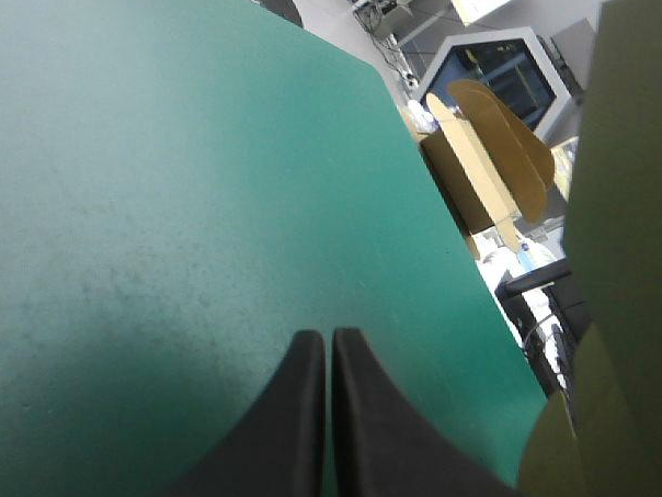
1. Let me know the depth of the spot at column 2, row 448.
22.7 cm
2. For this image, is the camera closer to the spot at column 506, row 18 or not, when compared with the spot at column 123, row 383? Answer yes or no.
no
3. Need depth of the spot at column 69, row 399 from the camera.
25.8 cm
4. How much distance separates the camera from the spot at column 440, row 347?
62.8 cm
